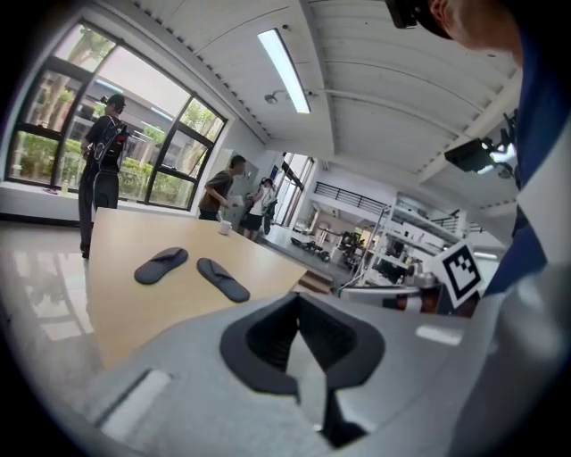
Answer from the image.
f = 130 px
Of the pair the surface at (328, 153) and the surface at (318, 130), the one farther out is the surface at (328, 153).
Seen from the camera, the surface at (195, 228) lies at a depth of 0.81 metres.
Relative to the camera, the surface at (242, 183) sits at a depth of 2.66 metres.
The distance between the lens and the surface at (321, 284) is 2.25 metres.
